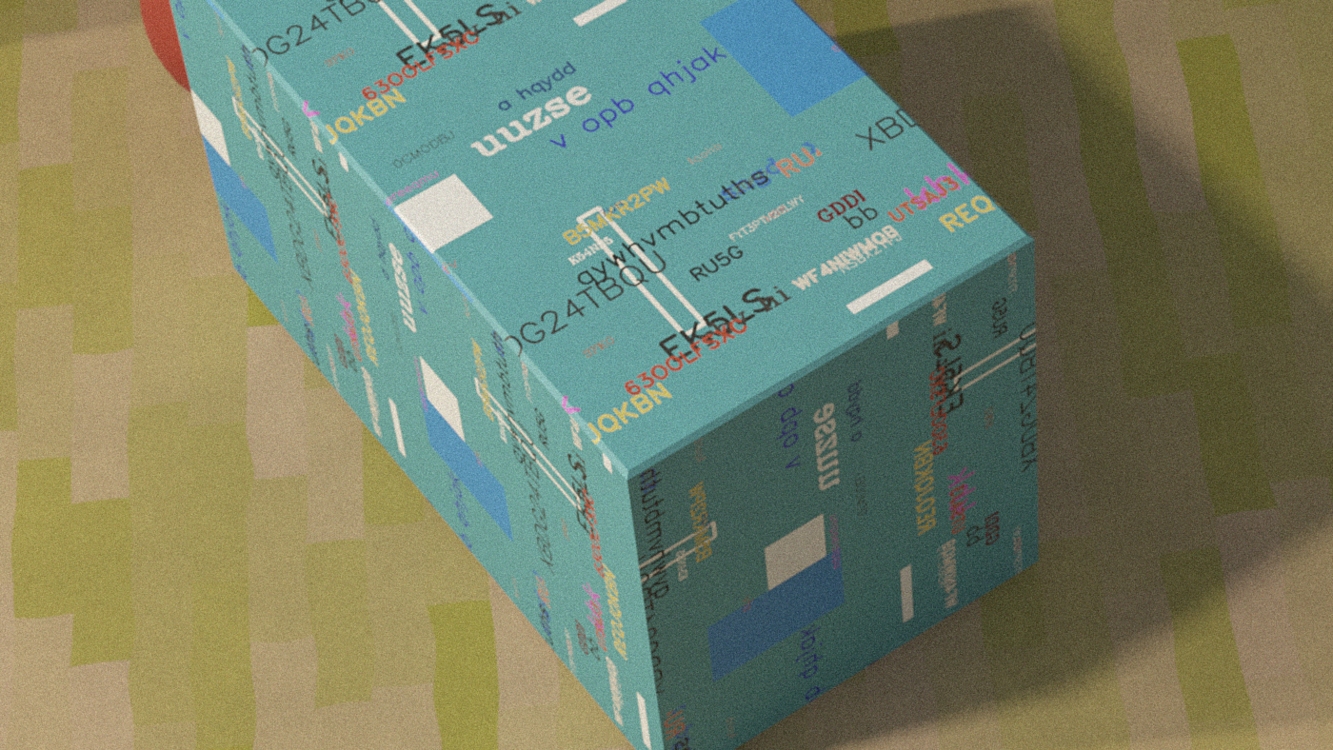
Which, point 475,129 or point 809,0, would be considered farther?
point 809,0

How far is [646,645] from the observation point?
2.083 ft

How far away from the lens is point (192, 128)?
29.75 inches

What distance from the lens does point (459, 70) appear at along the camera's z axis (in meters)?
0.650

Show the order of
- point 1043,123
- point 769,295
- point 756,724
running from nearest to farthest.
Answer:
1. point 769,295
2. point 756,724
3. point 1043,123

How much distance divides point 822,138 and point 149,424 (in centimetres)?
14.0

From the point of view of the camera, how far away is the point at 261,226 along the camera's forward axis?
70.5cm

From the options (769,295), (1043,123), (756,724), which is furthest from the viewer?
(1043,123)

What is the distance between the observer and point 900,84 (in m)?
0.750

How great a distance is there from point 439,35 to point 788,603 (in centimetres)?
10.0

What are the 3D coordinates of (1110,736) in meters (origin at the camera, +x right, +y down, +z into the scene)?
(0.068, 0.055, 0.664)

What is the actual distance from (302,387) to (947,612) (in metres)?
0.116

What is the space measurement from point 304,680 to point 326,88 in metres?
0.096

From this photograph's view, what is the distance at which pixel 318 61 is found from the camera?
654 millimetres

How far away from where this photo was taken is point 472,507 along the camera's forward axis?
67.9cm

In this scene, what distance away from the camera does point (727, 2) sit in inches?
25.78

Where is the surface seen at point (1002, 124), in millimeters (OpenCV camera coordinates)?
(57, -43, 742)

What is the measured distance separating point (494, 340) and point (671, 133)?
43mm

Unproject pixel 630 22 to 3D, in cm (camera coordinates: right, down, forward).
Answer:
(-0.5, -5.3, 65.4)

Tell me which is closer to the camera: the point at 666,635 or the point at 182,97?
the point at 666,635

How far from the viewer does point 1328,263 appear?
28.28 inches

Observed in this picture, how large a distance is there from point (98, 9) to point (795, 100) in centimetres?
18.1
